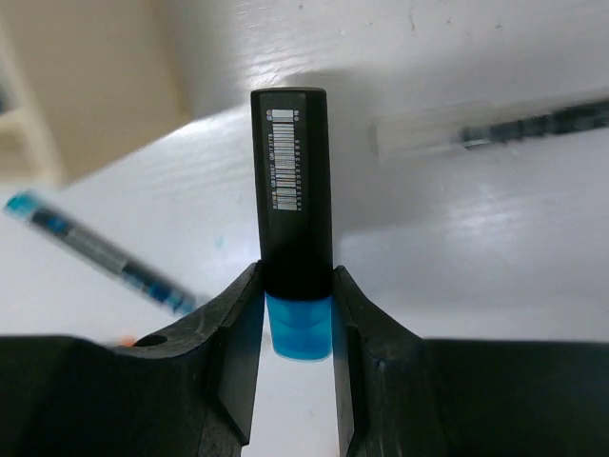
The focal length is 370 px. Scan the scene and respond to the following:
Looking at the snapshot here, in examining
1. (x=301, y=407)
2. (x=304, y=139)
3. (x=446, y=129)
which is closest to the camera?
(x=304, y=139)

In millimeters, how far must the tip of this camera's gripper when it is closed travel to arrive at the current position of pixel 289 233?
25

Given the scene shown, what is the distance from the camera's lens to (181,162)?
0.158m

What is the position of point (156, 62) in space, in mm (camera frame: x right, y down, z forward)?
(-55, -57, 130)

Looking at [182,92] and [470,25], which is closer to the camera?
[470,25]

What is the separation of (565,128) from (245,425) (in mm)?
142

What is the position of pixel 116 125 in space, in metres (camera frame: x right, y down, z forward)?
(-0.056, -0.029, 0.106)

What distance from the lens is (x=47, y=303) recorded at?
8.03 inches

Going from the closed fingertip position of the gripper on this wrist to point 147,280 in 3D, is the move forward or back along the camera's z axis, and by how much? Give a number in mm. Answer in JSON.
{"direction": "forward", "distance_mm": 36}

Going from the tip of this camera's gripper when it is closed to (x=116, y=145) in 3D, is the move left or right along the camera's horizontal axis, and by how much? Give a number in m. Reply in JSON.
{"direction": "left", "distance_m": 0.050}

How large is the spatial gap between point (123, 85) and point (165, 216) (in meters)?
0.072

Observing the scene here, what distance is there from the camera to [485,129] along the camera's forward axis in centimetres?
13.7

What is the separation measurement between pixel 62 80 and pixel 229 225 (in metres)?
0.092

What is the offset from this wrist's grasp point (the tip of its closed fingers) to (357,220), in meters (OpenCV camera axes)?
(0.025, -0.021, 0.012)

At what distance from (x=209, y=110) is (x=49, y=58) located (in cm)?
6.7

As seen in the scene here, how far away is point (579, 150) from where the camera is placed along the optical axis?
13.8 centimetres

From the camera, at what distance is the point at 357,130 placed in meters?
0.144

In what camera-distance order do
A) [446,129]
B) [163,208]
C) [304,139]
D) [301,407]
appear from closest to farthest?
[304,139], [446,129], [163,208], [301,407]

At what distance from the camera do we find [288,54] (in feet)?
0.443

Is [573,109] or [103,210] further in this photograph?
[103,210]

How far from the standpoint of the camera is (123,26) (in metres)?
0.112

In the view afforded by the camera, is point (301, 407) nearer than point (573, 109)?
No

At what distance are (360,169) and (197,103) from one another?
70mm

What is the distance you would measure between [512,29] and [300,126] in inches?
3.11

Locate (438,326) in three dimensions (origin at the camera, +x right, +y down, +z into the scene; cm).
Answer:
(6.1, 4.9, 18.1)

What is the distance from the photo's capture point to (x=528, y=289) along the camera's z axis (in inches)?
6.56

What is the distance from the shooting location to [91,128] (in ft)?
0.314
